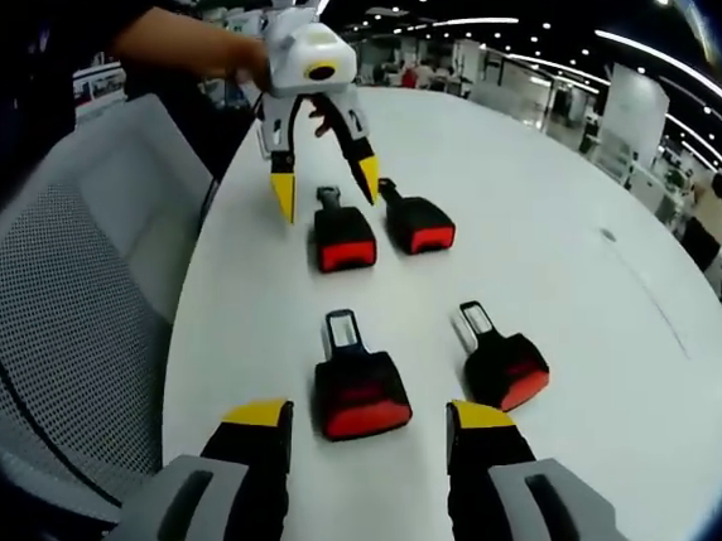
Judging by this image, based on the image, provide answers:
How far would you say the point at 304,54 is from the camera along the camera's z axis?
158 millimetres

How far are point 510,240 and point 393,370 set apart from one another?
0.745 ft

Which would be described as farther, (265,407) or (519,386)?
(519,386)

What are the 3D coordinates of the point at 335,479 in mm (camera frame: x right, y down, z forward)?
(-15, 121, 119)

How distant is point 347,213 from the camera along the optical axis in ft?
0.822

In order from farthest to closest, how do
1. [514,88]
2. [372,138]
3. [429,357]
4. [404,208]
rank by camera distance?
[514,88] > [372,138] > [404,208] > [429,357]

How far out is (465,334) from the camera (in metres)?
0.193

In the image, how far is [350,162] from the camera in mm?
257

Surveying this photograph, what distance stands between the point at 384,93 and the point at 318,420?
1.266 meters

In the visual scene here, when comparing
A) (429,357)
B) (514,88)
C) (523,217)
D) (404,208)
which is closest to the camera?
(429,357)

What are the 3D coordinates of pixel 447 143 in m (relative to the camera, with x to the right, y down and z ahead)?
(0.189, -0.279, 0.517)

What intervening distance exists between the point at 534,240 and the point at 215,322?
0.358 metres

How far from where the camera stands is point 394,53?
4.400 meters

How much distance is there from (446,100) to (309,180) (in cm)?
109.7

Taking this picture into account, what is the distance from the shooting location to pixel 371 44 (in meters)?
4.415

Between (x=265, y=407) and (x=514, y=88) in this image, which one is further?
(x=514, y=88)

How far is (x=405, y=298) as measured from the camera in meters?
0.217

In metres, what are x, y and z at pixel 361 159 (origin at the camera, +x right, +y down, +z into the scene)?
(0.001, -0.109, 0.247)

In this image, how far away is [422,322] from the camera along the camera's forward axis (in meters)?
0.201

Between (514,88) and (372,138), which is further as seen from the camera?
(514,88)

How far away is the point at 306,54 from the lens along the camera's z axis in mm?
159
